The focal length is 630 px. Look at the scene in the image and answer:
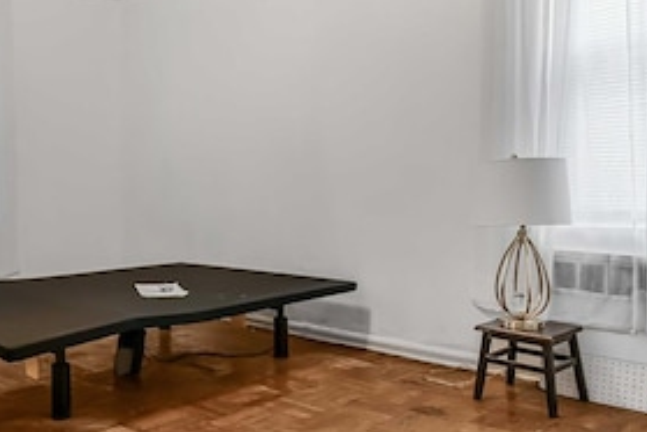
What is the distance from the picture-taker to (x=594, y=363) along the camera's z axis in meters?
3.10

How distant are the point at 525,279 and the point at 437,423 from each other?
3.02 feet

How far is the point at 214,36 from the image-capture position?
4666mm

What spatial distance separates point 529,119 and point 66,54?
3614 millimetres

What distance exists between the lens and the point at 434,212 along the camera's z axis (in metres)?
3.62

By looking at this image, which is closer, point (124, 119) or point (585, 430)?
point (585, 430)

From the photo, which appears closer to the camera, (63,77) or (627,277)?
(627,277)

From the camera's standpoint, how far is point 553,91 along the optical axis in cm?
314

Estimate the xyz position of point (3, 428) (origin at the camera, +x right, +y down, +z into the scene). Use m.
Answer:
(-1.25, 0.83, 2.28)

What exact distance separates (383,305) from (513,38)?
5.17 feet

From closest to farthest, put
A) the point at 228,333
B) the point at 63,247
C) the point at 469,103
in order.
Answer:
the point at 469,103, the point at 228,333, the point at 63,247

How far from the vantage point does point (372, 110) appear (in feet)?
12.6

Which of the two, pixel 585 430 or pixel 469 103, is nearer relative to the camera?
pixel 585 430

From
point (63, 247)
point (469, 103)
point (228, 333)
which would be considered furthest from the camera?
point (63, 247)

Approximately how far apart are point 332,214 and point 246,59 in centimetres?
133

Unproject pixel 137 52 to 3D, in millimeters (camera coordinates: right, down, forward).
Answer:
(-1614, -1410, 5217)

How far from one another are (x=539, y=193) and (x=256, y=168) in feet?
6.92

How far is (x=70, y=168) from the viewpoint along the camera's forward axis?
496cm

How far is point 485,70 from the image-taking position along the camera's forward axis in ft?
11.0

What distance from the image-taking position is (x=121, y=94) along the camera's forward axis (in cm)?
535

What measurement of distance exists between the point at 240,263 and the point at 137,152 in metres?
1.48

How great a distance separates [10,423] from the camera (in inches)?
91.6

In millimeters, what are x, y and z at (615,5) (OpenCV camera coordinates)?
(1203, -904, 3009)
